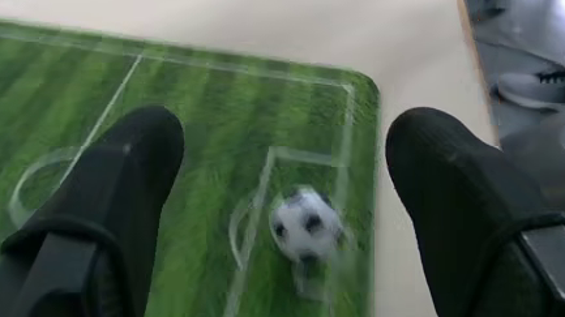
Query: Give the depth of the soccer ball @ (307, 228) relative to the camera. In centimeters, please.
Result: 16.7 cm
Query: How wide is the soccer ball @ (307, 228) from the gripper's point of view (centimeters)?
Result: 2.3 cm
